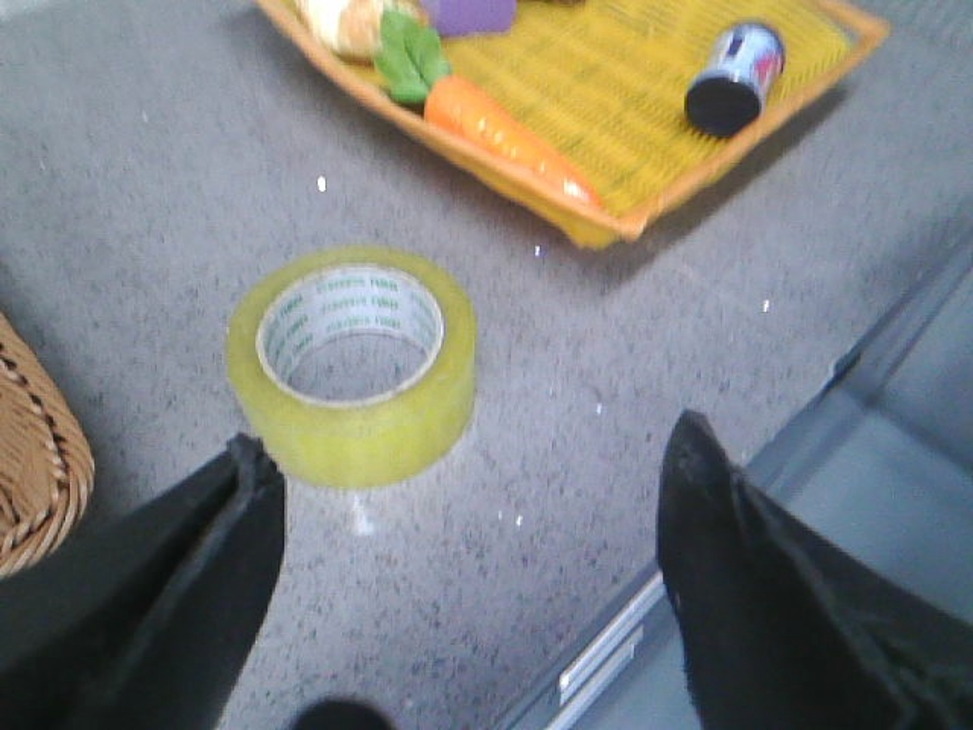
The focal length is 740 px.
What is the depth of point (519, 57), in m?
0.547
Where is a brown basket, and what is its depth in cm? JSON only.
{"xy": [46, 455], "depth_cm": 26.8}
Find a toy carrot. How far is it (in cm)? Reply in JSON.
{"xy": [420, 76], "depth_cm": 47.6}
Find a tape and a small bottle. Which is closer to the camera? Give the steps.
Tape: pixel (332, 295), depth ≈ 36.9 cm
Small bottle: pixel (727, 95), depth ≈ 45.8 cm
Comparison: 36.9 < 45.8
Closer to the camera: tape
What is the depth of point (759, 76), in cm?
45.8
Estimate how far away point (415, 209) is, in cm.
45.1
